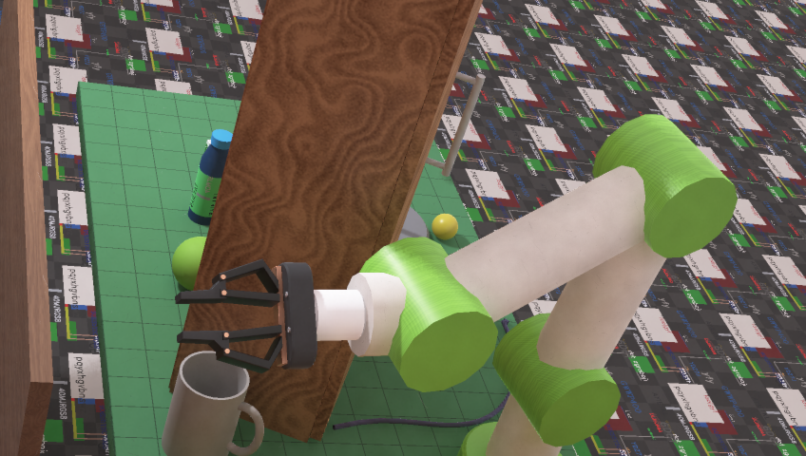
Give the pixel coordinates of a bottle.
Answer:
[209,178]

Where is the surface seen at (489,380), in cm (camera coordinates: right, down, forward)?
(11.5, 20.4, 179.9)

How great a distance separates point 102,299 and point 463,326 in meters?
0.613

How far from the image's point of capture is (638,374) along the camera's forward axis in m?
3.126

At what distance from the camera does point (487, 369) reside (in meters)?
1.817

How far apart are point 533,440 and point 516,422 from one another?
1.12 inches

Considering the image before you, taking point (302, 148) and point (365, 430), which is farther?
point (365, 430)

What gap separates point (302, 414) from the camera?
1584 millimetres

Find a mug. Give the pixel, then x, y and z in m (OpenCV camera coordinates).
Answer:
(207,415), at (-0.214, 0.206, 1.473)

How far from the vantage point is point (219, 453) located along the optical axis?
4.985 feet

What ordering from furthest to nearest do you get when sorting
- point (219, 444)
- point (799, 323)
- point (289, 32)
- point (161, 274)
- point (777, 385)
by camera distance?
1. point (799, 323)
2. point (777, 385)
3. point (161, 274)
4. point (219, 444)
5. point (289, 32)

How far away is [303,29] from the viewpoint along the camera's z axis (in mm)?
1327

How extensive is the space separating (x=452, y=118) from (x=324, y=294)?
2.626 meters

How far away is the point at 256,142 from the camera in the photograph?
4.607 ft

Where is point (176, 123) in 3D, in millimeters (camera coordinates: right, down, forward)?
(-352, -162, 2088)

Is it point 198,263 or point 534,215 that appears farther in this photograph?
point 198,263

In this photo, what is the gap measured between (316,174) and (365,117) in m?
0.089

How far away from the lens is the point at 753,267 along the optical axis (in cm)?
367.3

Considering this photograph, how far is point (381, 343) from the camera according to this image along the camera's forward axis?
1283 millimetres
